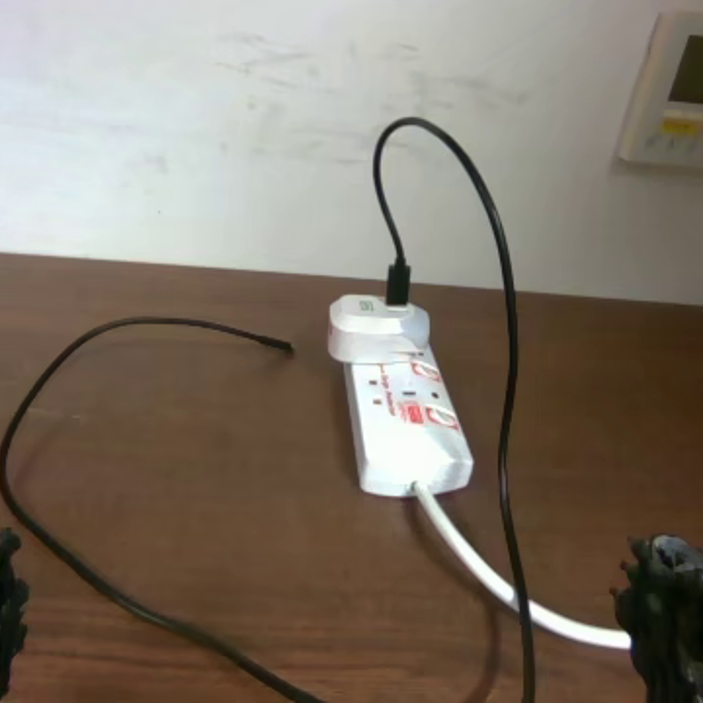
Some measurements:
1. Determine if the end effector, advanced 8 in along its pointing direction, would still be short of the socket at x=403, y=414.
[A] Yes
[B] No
[A]
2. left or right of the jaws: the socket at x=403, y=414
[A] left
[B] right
[B]
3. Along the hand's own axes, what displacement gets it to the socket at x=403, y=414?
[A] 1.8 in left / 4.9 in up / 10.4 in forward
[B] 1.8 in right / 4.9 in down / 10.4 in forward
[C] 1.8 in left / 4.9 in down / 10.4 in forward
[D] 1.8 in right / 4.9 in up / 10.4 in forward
[B]
